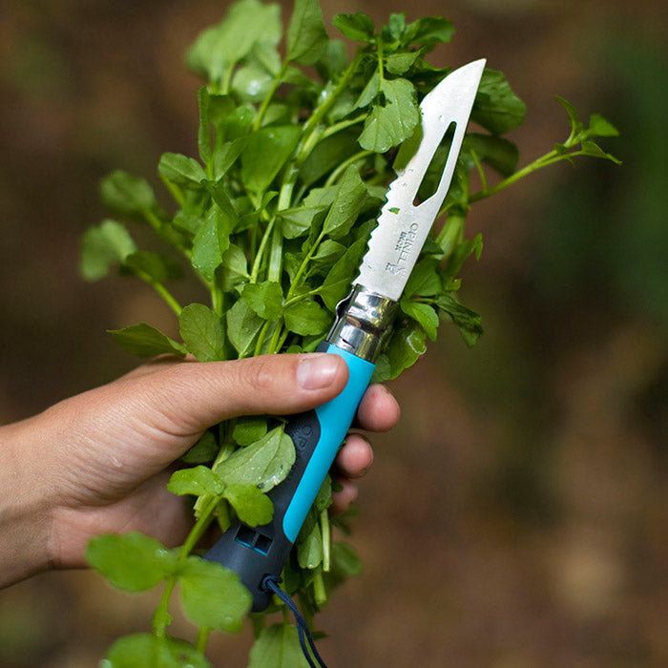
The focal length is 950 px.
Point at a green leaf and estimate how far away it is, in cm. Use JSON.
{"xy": [133, 560], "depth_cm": 27.9}
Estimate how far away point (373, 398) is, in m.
0.338
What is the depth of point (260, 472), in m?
0.300
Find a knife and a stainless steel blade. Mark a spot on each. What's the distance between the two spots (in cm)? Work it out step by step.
Knife: pixel (357, 338), depth ≈ 31.0 cm
Stainless steel blade: pixel (405, 188), depth ≈ 31.0 cm
Difference in the image plane ≈ 5.1 cm
Depth difference = 31.0 − 31.0 = 0.0 cm
Straight-line distance = √(difference in the image plane² + depth difference²) = √(5.1² + 0.0²) = 5.1 cm
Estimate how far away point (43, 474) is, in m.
0.350
